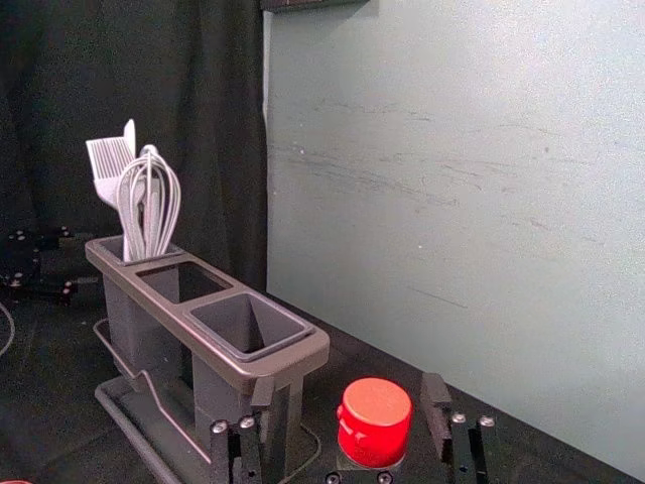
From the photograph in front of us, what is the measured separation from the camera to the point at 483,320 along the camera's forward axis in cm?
72.7

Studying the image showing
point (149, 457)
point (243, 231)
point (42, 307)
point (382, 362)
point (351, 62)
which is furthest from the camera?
point (243, 231)

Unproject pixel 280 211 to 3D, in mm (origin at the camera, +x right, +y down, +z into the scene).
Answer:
(-104, -81, 1012)

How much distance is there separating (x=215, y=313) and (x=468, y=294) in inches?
23.29

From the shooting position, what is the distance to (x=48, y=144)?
2.487 feet

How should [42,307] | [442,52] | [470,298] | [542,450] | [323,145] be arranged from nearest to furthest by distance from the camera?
1. [542,450]
2. [42,307]
3. [442,52]
4. [470,298]
5. [323,145]

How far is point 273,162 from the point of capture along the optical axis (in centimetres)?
99.5

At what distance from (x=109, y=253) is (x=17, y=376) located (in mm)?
216

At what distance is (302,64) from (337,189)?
28.5 centimetres

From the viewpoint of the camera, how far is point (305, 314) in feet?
2.036

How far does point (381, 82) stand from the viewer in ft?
2.484

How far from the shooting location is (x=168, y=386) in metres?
0.391

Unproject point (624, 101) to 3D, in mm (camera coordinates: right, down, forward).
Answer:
(409, -192, 532)

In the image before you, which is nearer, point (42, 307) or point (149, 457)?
point (149, 457)

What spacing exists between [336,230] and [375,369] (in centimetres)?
46.8

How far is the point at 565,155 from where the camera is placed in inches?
23.17

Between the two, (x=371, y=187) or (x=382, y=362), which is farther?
(x=371, y=187)

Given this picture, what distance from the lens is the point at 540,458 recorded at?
358mm

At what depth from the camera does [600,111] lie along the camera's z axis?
1.807ft

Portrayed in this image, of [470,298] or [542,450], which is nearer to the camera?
[542,450]

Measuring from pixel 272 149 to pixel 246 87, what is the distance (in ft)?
0.512

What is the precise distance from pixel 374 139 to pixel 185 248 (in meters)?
0.540

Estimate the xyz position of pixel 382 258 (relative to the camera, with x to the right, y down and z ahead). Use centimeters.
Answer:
(12.9, 3.3, 84.3)
